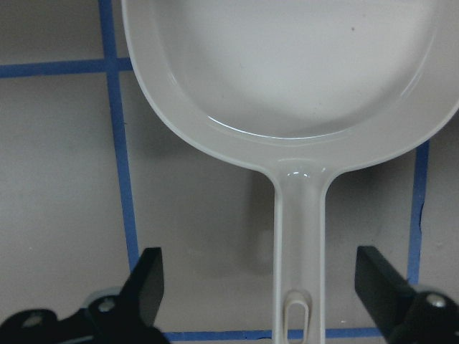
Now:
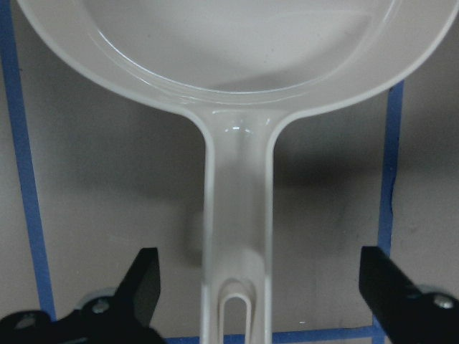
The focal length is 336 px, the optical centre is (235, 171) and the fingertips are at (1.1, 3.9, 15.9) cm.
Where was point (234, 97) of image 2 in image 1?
[290, 142]
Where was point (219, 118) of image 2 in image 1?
[283, 165]
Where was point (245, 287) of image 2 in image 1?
[304, 295]
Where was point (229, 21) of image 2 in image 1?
[285, 82]
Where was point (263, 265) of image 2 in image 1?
[318, 279]
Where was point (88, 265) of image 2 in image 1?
[171, 272]
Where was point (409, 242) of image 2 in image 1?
[436, 257]
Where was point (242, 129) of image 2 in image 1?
[301, 173]
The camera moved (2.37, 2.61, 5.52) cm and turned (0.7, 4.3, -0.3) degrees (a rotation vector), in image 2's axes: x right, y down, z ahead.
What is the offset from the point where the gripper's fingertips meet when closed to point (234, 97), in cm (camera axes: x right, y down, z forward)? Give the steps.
Same point in image 1: (290, 142)
Lens distortion: small
Corrected for the turn = (290, 142) rotated by (-0.7, -4.3, 0.3) degrees = (264, 147)
Parallax in y = 147 - 97 = 50 px
Pixels from centre = 147 - 171 = -24 px
Depth = (focal length · move down - pixels from centre · move ahead) / parallax = (336 · 2.61 - (-24) · 5.52) / 50 = (876.96 - (-132.48)) / 50 = 1009.44 / 50 = 20.2 cm
Right of the camera = (x - centre x) · depth / focal length = (234 - 235) · 20.2 / 336 = -0.1 cm
Down from the camera = (y - centre y) · depth / focal length = (97 - 171) · 20.2 / 336 = -4.4 cm
Offset = (right, down, depth) - fingertips = (-0.1, -4.4, 20.2) - (1.1, 3.9, 15.9) = (-1.2, -8.3, 4.3) cm
Between the fingers? no
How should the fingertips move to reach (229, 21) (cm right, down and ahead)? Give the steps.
Same point in image 1: (285, 82)
Lens distortion: small
Corrected for the turn = (285, 82) rotated by (-0.7, -4.3, 0.3) degrees = (260, 87)
Parallax in y = 87 - 21 = 66 px
Pixels from centre = 87 - 171 = -84 px
Depth = (focal length · move down - pixels from centre · move ahead) / parallax = (336 · 2.61 - (-84) · 5.52) / 66 = (876.96 - (-463.68)) / 66 = 1340.64 / 66 = 20.3 cm
Right of the camera = (x - centre x) · depth / focal length = (229 - 235) · 20.3 / 336 = -0.4 cm
Down from the camera = (y - centre y) · depth / focal length = (21 - 171) · 20.3 / 336 = -9.1 cm
Offset = (right, down, depth) - fingertips = (-0.4, -9.1, 20.3) - (1.1, 3.9, 15.9) = (-1.5, -13.0, 4.4) cm
Between the fingers? no
